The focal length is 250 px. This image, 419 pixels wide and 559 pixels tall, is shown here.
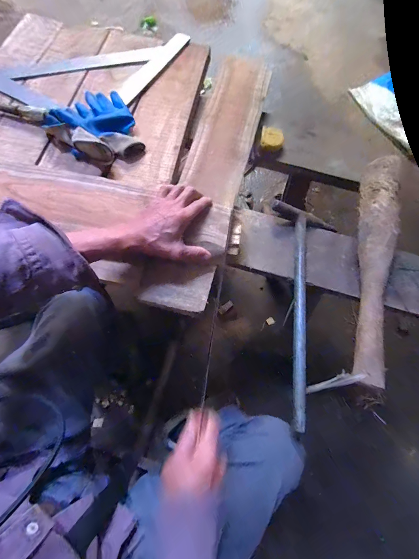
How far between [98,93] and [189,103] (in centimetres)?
21.0

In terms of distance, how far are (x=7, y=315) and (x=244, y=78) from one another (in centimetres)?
73.1

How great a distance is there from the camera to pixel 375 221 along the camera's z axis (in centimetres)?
49.2

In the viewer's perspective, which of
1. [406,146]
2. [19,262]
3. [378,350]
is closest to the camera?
[19,262]

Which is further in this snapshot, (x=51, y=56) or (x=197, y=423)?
(x=51, y=56)

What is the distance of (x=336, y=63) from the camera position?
4.573ft

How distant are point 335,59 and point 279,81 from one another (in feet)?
1.074

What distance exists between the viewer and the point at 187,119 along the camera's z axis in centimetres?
57.8

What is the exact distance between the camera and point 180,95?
0.595 m

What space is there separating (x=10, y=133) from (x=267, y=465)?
0.804 meters

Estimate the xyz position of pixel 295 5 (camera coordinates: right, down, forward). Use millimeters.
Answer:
(527, -1678, 1531)

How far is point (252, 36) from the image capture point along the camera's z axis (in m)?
1.596

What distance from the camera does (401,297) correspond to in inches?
19.84

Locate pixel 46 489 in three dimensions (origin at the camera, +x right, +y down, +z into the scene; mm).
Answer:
(-243, 313, 372)

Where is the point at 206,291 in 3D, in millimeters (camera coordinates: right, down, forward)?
(-5, 21, 451)

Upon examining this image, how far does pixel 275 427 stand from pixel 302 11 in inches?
87.81

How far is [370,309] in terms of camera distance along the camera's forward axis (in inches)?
17.56

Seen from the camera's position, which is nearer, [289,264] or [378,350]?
[378,350]

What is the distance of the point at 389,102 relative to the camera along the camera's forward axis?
1308mm

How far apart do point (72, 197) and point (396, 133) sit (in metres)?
1.569

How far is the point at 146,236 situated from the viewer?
39.5cm

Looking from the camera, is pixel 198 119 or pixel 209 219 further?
pixel 198 119

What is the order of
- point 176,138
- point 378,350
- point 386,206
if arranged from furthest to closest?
point 176,138 > point 386,206 > point 378,350
